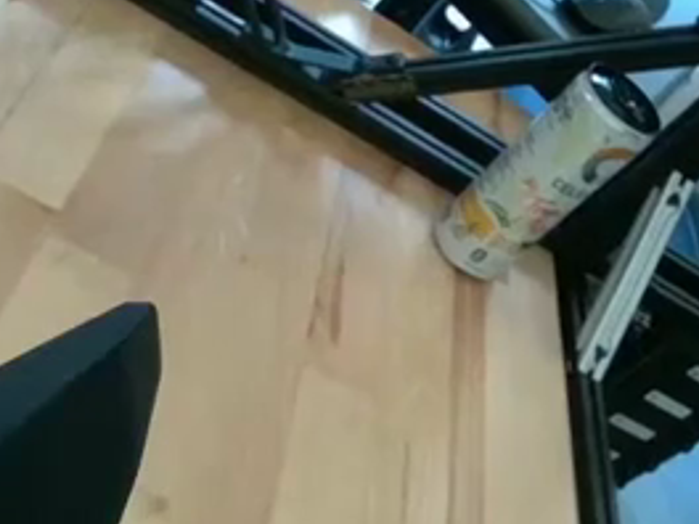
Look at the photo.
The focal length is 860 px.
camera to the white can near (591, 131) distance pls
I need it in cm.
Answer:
48.9
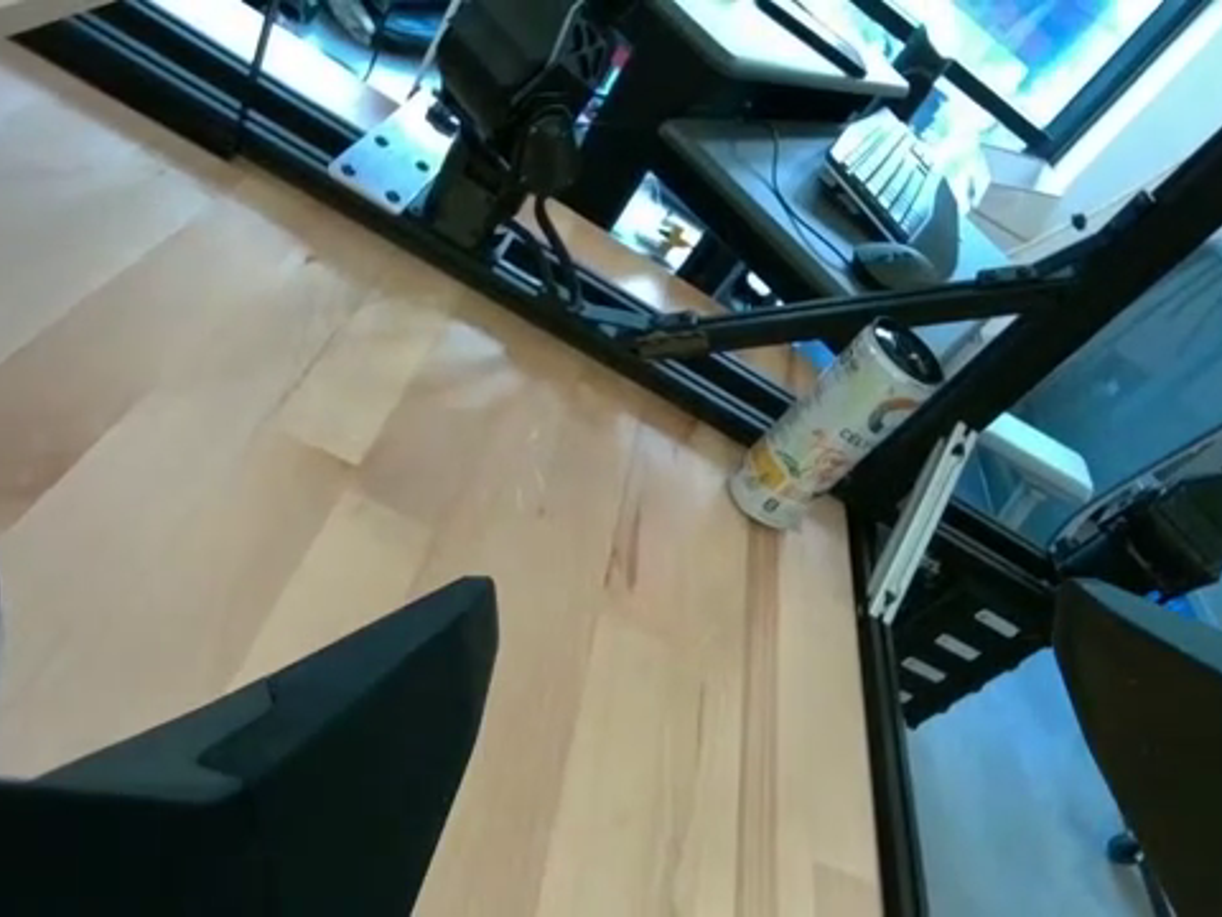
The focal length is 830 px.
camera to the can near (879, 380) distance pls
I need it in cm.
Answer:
48.7
